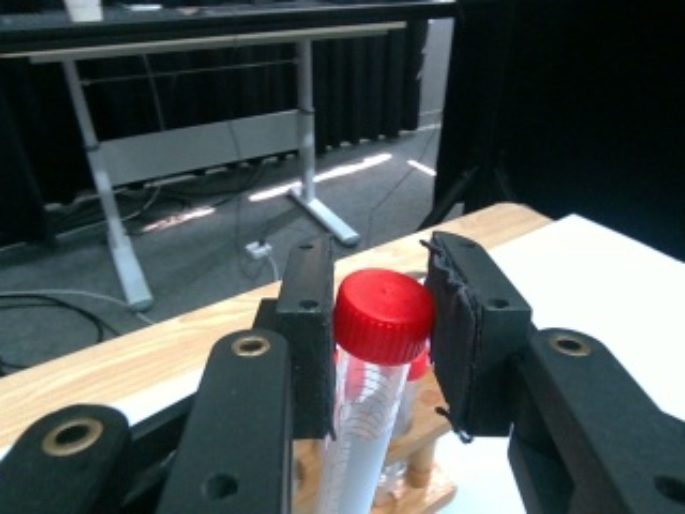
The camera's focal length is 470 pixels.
How far away from the viewer does the red-capped tube at x=377, y=322 sit?
Roughly 3.2in from the viewpoint.

How far away from the viewer does the surface at x=82, y=99 sit?
Roughly 52.3in from the viewpoint.

How far away from the viewer does the surface at x=375, y=311 sit?
Roughly 3.3in from the viewpoint.

How far away from the viewer does the surface at x=579, y=200 sit?
Roughly 50.4in from the viewpoint.

How far away from the viewer does the surface at x=536, y=39 sit?
Roughly 50.5in from the viewpoint.

How far away from the viewer does the surface at x=621, y=131 sit?
Roughly 43.4in from the viewpoint.

